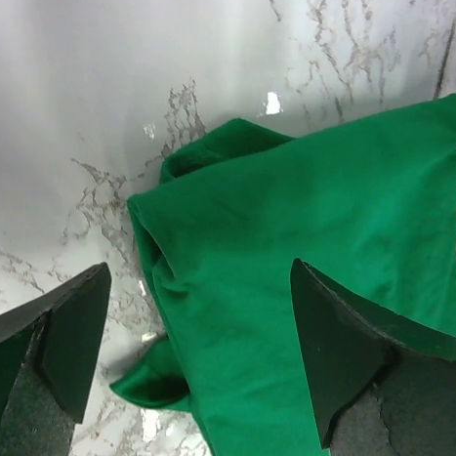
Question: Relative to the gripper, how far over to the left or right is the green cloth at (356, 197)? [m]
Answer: Right 0.07m

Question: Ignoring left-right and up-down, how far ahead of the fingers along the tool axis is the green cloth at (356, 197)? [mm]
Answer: 31mm

